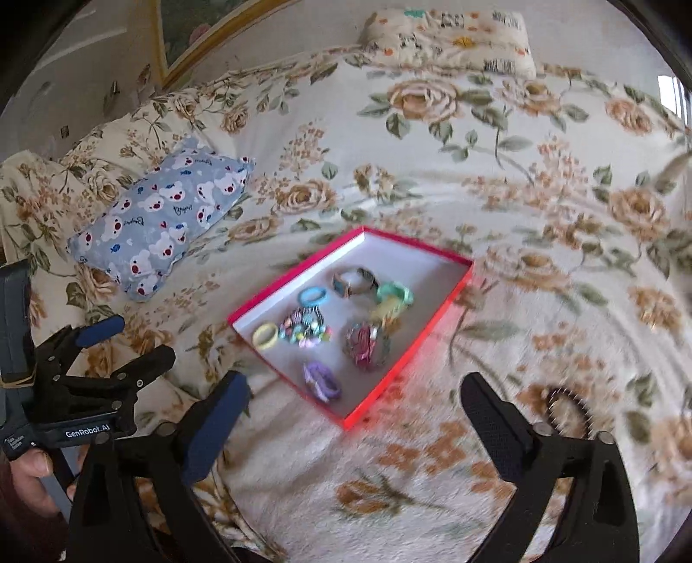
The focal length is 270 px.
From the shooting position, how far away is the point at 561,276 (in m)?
0.32

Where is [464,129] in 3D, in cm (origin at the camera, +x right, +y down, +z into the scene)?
(25.5, -37.8, 47.8)

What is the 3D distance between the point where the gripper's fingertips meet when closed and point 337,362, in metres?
0.17

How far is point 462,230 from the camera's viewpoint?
457 mm

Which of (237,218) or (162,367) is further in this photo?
(237,218)

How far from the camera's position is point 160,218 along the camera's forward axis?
53.5 centimetres

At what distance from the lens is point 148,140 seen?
58.3 cm

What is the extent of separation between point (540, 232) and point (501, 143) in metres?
0.23

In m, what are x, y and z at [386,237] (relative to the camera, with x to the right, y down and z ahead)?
(0.060, -0.103, 0.455)

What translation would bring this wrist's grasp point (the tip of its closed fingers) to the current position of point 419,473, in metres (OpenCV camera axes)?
(0.054, 0.105, 0.047)

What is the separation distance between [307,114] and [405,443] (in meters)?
0.74

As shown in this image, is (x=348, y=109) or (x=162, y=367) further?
(x=348, y=109)

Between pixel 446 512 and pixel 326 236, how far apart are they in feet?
1.65

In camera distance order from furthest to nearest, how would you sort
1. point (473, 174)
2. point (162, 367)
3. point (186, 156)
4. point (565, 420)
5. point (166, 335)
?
point (186, 156), point (473, 174), point (166, 335), point (565, 420), point (162, 367)

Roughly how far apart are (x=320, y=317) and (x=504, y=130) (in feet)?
1.84

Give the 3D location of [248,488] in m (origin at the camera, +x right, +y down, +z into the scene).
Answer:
(-0.097, 0.180, 0.188)

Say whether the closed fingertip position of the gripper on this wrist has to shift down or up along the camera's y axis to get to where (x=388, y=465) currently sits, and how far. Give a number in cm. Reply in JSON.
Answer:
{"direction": "down", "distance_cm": 10.4}

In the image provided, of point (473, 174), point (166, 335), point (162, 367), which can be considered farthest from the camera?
point (473, 174)

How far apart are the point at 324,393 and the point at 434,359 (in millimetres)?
123

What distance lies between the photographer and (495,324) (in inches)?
11.46

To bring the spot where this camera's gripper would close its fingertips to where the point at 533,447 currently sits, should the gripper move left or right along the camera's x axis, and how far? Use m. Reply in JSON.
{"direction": "right", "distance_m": 0.053}

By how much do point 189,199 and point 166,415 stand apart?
23.68 inches

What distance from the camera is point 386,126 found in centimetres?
53.9

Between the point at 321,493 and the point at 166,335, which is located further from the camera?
the point at 166,335

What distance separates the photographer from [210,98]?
69.2cm

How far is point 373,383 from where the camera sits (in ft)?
0.86

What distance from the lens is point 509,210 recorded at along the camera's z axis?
47.3 centimetres
